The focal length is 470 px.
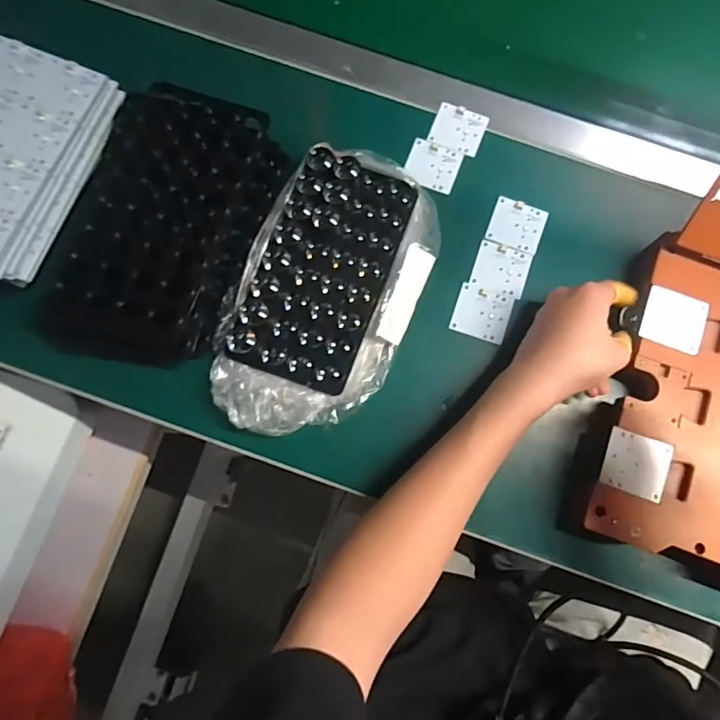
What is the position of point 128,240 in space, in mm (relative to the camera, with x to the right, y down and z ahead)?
(-168, -89, 364)

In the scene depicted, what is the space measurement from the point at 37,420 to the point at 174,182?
312 millimetres

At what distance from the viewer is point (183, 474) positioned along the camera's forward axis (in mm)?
1104

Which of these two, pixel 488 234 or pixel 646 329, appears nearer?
pixel 646 329

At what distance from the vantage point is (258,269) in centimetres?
39.2

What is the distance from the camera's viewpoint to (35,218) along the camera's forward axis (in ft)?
1.25

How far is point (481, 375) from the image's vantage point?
385 mm

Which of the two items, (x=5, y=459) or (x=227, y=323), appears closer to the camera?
(x=227, y=323)

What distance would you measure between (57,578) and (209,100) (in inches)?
21.46

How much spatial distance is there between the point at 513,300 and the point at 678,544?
0.23 m

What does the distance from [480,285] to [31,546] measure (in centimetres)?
54.9

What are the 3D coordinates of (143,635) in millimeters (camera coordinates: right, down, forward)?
(-389, 505, 911)

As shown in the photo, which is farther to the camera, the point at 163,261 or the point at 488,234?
the point at 488,234

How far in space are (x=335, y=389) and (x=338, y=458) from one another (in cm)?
5.7

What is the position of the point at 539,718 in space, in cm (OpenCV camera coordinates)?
(13.6, 26.7, 33.8)

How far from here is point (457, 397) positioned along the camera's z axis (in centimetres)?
38.1

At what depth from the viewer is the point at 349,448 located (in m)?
0.39

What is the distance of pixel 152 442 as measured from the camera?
64.2cm

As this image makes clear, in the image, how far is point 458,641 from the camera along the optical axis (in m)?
0.40

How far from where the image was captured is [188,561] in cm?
94.9

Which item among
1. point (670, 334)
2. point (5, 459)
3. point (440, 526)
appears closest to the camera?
point (440, 526)

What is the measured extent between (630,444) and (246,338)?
0.30m

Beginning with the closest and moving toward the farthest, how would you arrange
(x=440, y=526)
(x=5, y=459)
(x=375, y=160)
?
(x=440, y=526) < (x=375, y=160) < (x=5, y=459)
